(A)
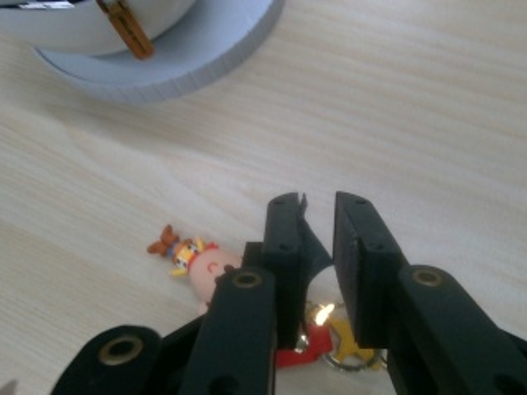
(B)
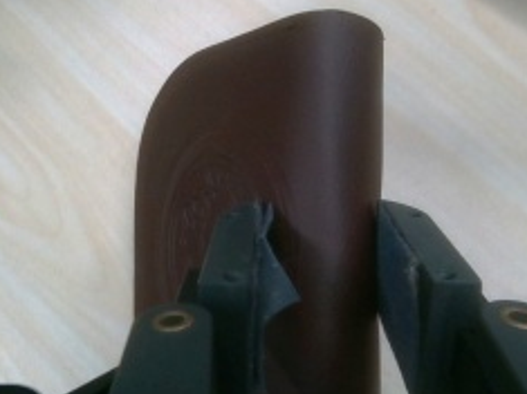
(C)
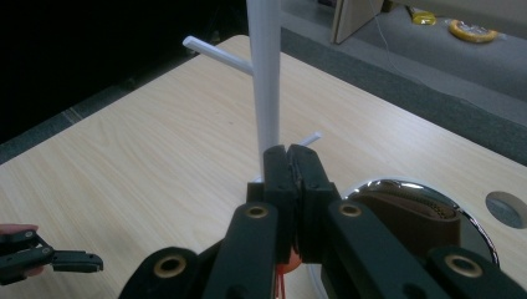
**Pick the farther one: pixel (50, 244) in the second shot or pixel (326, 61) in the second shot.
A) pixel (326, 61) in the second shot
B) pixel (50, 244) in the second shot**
B) pixel (50, 244) in the second shot

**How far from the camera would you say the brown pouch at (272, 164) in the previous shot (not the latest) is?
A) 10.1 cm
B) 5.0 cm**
A) 10.1 cm

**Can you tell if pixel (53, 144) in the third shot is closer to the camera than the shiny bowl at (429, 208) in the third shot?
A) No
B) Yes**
A) No

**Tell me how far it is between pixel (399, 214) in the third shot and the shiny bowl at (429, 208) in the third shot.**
1.8 cm

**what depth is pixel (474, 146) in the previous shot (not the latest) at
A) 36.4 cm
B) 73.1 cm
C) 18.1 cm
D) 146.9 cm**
C) 18.1 cm

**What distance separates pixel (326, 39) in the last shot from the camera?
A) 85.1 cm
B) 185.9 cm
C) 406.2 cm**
B) 185.9 cm

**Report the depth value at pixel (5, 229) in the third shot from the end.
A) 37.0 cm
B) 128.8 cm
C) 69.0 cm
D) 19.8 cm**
D) 19.8 cm

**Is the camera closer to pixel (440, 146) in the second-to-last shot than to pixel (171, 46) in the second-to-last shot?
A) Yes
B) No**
A) Yes

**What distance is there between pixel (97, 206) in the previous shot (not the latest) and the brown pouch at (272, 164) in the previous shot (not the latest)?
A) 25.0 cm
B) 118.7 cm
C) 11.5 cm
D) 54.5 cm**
C) 11.5 cm

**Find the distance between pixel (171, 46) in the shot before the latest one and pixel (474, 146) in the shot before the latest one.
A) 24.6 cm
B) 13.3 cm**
B) 13.3 cm

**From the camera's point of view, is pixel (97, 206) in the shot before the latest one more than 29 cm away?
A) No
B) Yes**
A) No

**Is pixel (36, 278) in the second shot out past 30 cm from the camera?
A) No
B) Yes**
A) No

